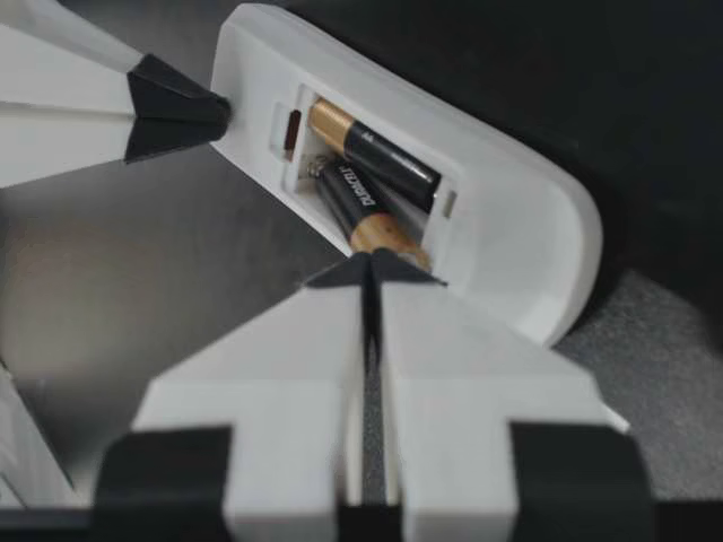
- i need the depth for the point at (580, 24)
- Approximately 158 mm.
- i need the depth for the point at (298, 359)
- Approximately 75 mm.
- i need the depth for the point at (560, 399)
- Approximately 65 mm.
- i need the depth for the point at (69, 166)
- Approximately 197 mm.
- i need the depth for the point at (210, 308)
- Approximately 306 mm.
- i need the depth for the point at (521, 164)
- Approximately 158 mm.
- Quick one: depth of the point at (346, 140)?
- The point at (346, 140) sits about 187 mm away.
